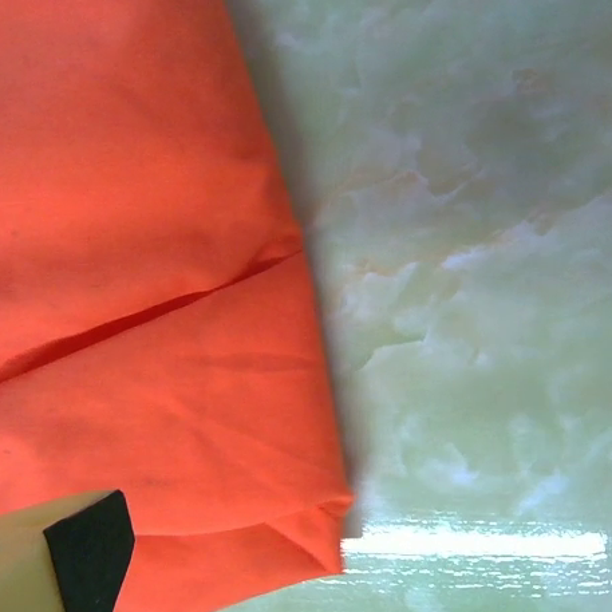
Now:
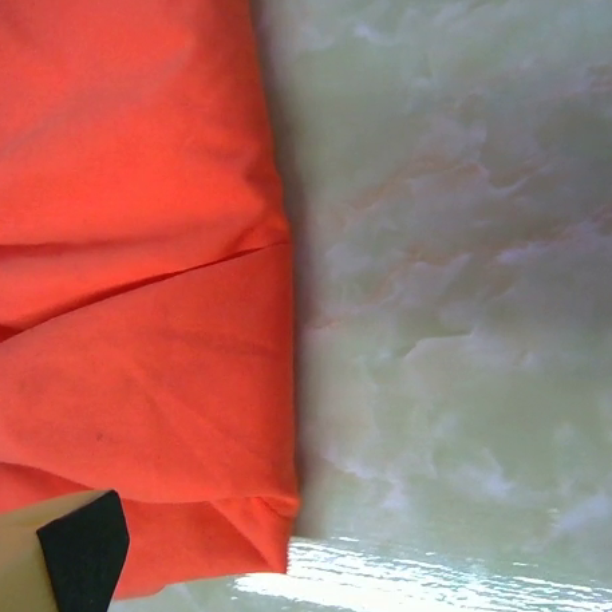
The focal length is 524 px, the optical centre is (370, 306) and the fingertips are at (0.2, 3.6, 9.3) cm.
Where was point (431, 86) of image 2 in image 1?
[362, 94]
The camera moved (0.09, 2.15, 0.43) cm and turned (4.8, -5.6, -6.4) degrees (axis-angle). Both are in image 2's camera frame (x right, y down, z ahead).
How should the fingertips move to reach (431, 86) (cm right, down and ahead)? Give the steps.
Match in image 1: (362, 94)
Lens distortion: small
With the camera's turn undone = (362, 94) rotated by (-4.8, 5.6, 6.4) degrees = (433, 146)
Shift in y = 146 − 86 = 60 px
Pixels from centre = 146 − 306 = -160 px
Depth = (focal length × move down − pixels from centre × move ahead) ÷ shift = (524 × 2.15 − (-160) × 0.43) ÷ 60 = (1126.6 − (-68.8)) ÷ 60 = 1195.4 ÷ 60 = 19.9 cm
Right of the camera = (x − centre x) × depth ÷ focal length = (431 − 370) × 19.9 ÷ 524 = 2.3 cm
Down from the camera = (y − centre y) × depth ÷ focal length = (86 − 306) × 19.9 ÷ 524 = -8.4 cm
Offset = (right, down, depth) − fingertips = (2.3, -8.4, 19.9) − (0.2, 3.6, 9.3) = (2.1, -12.0, 10.6) cm
Between the fingers? no
